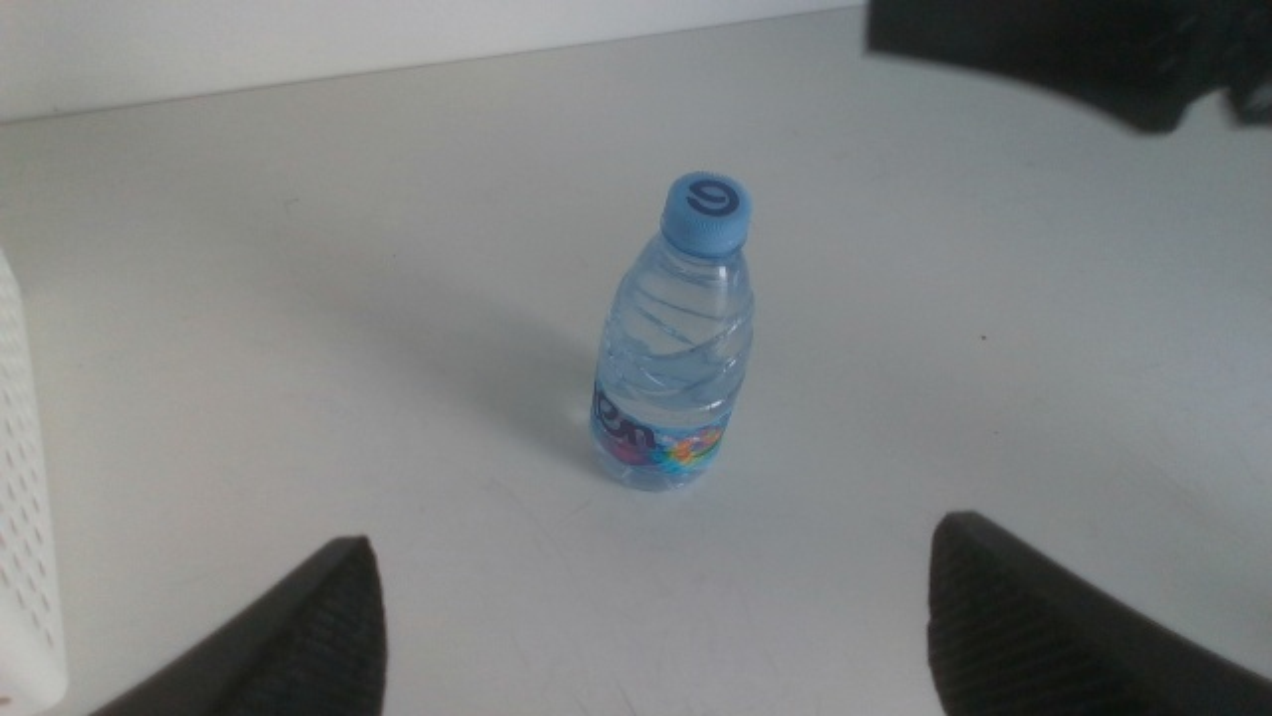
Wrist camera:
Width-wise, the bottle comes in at 5.9 cm.
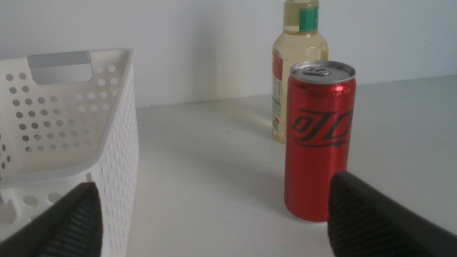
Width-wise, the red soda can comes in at 5.2 cm.
